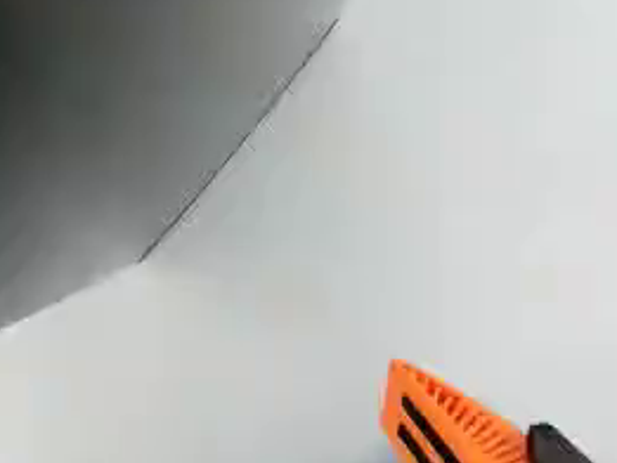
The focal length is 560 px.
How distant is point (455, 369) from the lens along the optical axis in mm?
869

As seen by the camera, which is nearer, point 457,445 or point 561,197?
point 457,445

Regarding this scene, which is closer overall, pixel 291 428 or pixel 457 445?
pixel 457 445

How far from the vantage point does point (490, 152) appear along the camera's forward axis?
871 mm

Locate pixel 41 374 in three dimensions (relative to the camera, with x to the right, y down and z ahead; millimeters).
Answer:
(-413, 226, 813)

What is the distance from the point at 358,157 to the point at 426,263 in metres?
0.179

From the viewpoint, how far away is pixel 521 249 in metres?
0.877

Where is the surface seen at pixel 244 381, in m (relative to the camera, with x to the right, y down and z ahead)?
(-0.095, 0.225, 0.843)

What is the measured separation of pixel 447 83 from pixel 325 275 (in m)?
0.315

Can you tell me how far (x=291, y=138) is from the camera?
0.846m

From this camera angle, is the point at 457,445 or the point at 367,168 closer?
the point at 457,445

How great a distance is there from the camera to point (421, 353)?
86.5 cm

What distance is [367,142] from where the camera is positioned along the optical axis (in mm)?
855

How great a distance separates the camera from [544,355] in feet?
2.887

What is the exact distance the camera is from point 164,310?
2.726 feet

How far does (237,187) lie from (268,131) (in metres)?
0.094

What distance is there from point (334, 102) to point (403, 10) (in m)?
0.155

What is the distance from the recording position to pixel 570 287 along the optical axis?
88.3 centimetres

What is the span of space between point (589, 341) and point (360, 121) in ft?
1.423

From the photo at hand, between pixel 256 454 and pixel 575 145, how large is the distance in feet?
2.036

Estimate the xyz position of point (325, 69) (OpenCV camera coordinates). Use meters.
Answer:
(0.018, -0.232, 0.850)
